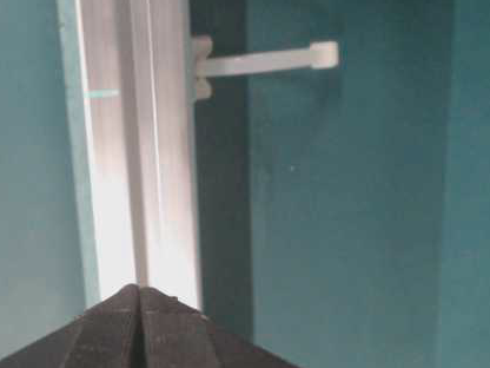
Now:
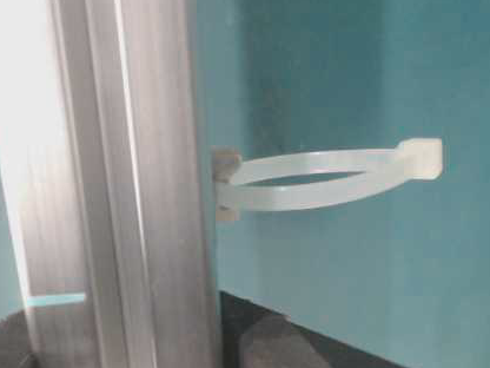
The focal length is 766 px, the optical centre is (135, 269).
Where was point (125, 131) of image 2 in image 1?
out of view
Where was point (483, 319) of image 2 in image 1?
out of view
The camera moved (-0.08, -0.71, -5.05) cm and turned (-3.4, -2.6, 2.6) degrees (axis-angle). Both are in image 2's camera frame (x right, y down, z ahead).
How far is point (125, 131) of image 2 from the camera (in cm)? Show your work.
Match in image 1: out of view, so can't triangulate
Depth by eye ≈ 10.5 cm
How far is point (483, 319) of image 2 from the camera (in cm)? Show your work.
Match in image 1: out of view, so can't triangulate
Depth by eye ≈ 34.1 cm
